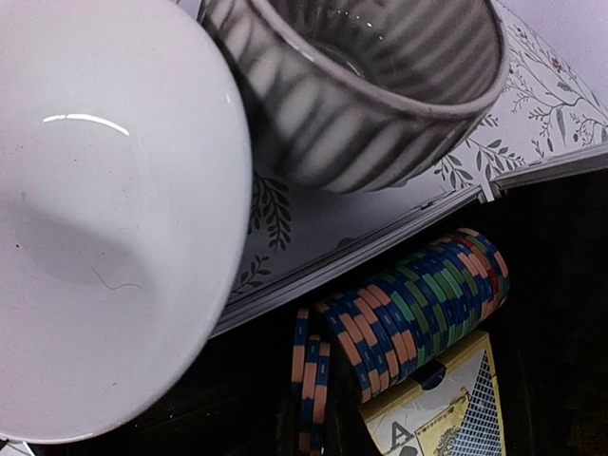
estimated 3D distance, the spot at pixel 506,116 to the spot at pixel 128,219 = 215 millimetres
estimated 3D distance, the spot at pixel 428,153 to the spot at pixel 197,24 = 67 millimetres
estimated 3D distance, the spot at pixel 546,85 to the spot at pixel 217,305 = 280 millimetres
distance camera to the spot at pixel 506,116 = 173 millimetres
the spot at pixel 197,24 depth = 63 millimetres
the spot at pixel 546,85 z distance from camera = 193 millimetres
the spot at pixel 217,305 or the spot at pixel 399,313 farther away = the spot at pixel 399,313
sensor-to-spot at pixel 428,153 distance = 81 millimetres
